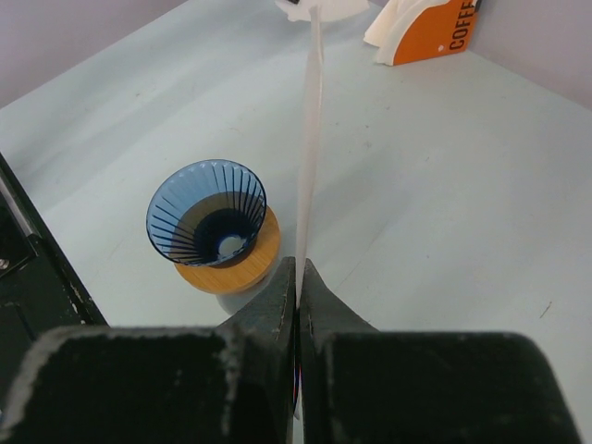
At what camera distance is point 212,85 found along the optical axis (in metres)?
0.638

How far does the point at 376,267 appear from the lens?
0.452 meters

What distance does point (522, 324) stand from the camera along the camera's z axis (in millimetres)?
405

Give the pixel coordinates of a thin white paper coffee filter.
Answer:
[313,139]

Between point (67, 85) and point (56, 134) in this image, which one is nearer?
point (56, 134)

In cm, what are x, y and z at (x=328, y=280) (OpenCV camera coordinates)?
(3.6, 7.0, 45.0)

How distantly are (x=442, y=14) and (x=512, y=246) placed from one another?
0.370 metres

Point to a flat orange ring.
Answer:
(242, 265)

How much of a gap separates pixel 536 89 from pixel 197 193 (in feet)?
1.829

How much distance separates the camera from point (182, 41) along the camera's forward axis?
709mm

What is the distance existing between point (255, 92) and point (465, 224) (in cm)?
40.0

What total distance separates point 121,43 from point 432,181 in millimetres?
664

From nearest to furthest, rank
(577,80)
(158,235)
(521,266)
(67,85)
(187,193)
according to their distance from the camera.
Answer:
(158,235) → (187,193) → (521,266) → (577,80) → (67,85)

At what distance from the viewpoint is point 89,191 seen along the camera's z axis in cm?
55.1

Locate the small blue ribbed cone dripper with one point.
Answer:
(205,211)

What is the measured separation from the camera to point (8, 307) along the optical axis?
1.533ft

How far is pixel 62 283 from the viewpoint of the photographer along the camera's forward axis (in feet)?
1.572

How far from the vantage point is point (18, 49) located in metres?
0.682

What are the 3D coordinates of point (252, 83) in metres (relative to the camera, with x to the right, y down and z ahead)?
(-0.082, -0.246, 0.631)

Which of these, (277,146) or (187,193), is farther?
(277,146)
